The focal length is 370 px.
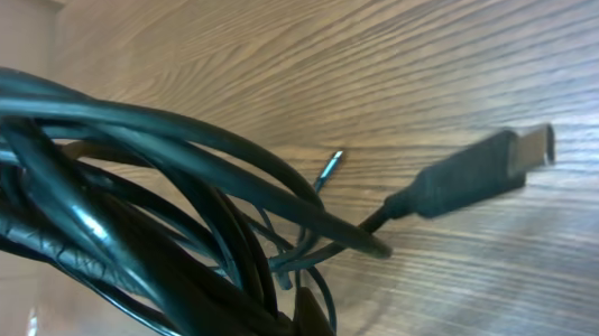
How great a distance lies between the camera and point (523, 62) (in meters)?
0.231

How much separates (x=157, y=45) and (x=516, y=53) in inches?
18.01

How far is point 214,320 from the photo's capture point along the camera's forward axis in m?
0.072

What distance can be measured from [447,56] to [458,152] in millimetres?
69

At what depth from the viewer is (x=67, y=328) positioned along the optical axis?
65.6 centimetres

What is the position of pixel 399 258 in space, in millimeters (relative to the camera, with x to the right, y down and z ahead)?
(74, 67, 270)

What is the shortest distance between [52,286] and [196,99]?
1.893 ft

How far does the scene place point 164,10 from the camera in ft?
1.687

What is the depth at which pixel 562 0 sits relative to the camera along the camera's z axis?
220 millimetres

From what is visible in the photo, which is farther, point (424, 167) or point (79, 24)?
point (79, 24)

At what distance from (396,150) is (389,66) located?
67mm

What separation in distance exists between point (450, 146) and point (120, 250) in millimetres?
231

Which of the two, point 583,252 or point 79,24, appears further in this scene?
point 79,24

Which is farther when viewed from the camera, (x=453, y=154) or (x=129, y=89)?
(x=129, y=89)

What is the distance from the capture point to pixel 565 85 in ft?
0.710

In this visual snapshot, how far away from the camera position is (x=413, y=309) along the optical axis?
0.858ft

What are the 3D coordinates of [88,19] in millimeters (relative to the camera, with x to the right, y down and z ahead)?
(-419, -295, 702)

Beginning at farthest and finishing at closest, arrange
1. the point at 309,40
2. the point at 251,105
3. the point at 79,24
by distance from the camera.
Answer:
the point at 79,24, the point at 251,105, the point at 309,40

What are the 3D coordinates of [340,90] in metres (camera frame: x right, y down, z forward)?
(0.035, -0.067, 0.314)

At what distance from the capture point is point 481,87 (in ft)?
0.803

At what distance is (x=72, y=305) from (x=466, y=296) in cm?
68.9

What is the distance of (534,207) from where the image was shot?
22.1 cm

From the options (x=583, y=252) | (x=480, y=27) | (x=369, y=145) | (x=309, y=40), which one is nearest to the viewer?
(x=583, y=252)
